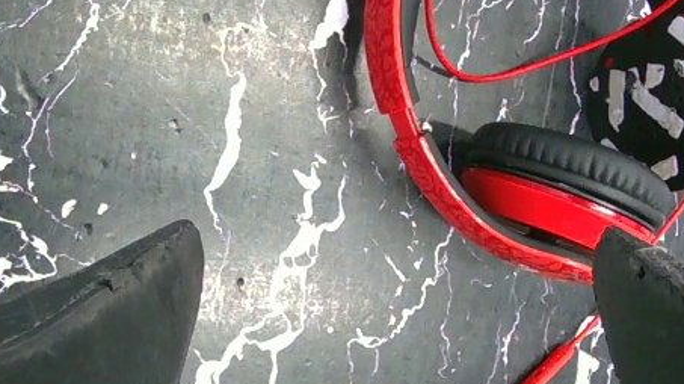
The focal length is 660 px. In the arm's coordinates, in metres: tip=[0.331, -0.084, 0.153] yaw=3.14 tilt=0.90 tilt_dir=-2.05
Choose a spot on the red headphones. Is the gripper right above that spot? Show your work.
Red headphones: at (539, 182)
Going straight down, the gripper lands at: (231, 172)
Gap right in the image ≈ 0.103 m
Gap up in the image ≈ -0.002 m
Image right, in the arm's axes = (cos(yaw), sin(yaw)) = (cos(3.14), sin(3.14)) = (-1.000, 0.002)
Image up, in the arm's axes = (-sin(yaw), cos(yaw)) = (-0.002, -1.000)
Move = gap right * image right + gap up * image up = 0.103 * (-1.000, 0.002) + (-0.002) * (-0.002, -1.000) = (-0.103, 0.002) m
New position = tip + move = (0.331, -0.084) + (-0.103, 0.002) = (0.228, -0.082) m
Distance to move = sqrt((-0.103)^2 + 0.002^2) = 0.103 m
Lined up (within 0.02 m)? 0.103 >= 0.02, so no
